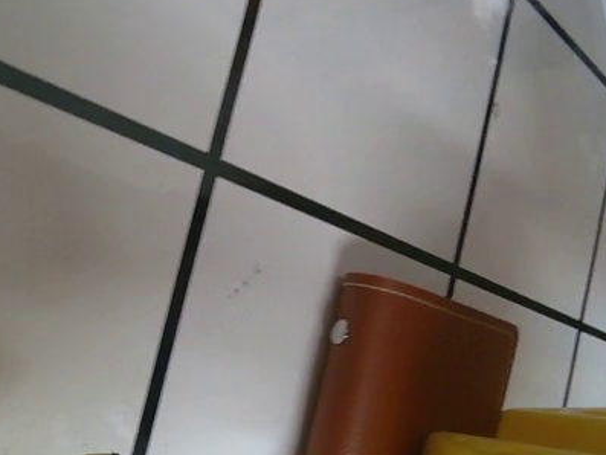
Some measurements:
[request] Find the depth of the card holder near (x=414, y=397). I need it in millimeters. Tell me briefly.
[reply] Somewhere near 156 mm.
[request] Measure the card holder near (x=414, y=397) to the point at (x=548, y=52), straight line. I need it in millimeters. Tell me briefly.
[reply] ~145 mm
[request] How much distance separates the camera from the point at (x=548, y=52)? I need it in millimeters. Answer in a sentence.
[reply] The point at (x=548, y=52) sits about 234 mm away.
[request] How far into the scene is the point at (x=98, y=391), counting from the camera? I need it in millimeters. Tell me briefly.
[reply] Close to 114 mm.
